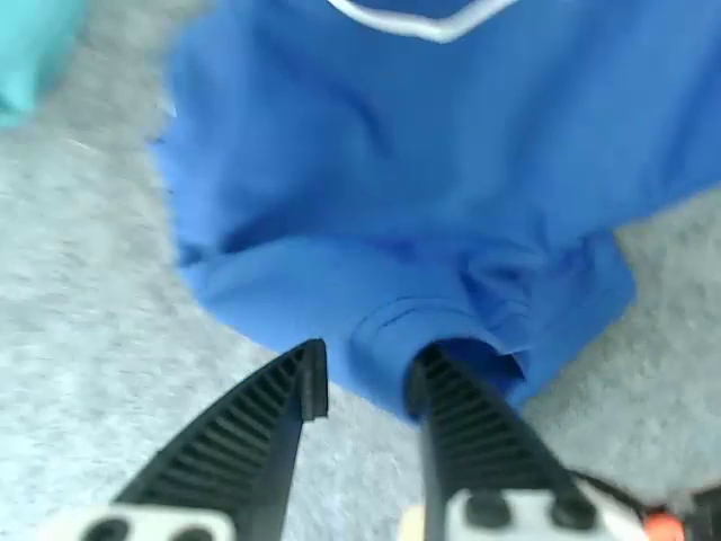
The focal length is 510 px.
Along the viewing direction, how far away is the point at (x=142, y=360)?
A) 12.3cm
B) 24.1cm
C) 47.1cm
B
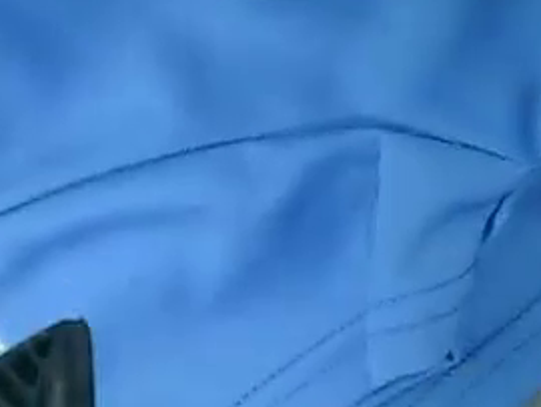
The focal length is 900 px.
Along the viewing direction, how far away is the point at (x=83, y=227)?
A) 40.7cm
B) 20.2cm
B
